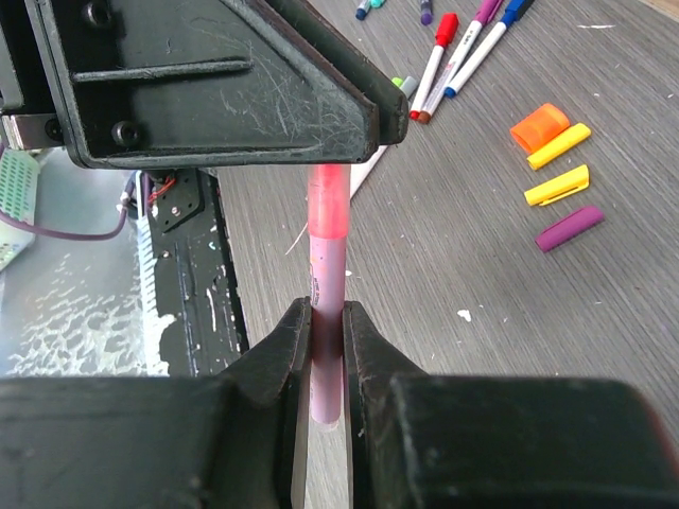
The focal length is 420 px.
Distance of the surface at (81, 87) from the lens in cm? Round it. Say it as you would aloud.
Eleven centimetres
Measure the surface at (211, 322) to the surface at (138, 355), straight line. I need it in cm. Round it. Say it as you would aloud.
Eleven centimetres
I want to know how far the surface at (245, 285) is from the surface at (81, 87). I need it in cm. Round it. Say it as you would aloud.
Thirty-one centimetres
i need the depth for the surface at (470, 141)
I need it in cm. Round it. Say it as you would aloud.
Thirty-four centimetres
which is nearer, the surface at (481, 85) or the surface at (138, 355)
The surface at (481, 85)
Report the depth value at the surface at (211, 322). I need it in cm. Round it. Say it as you would aloud.
Forty-two centimetres
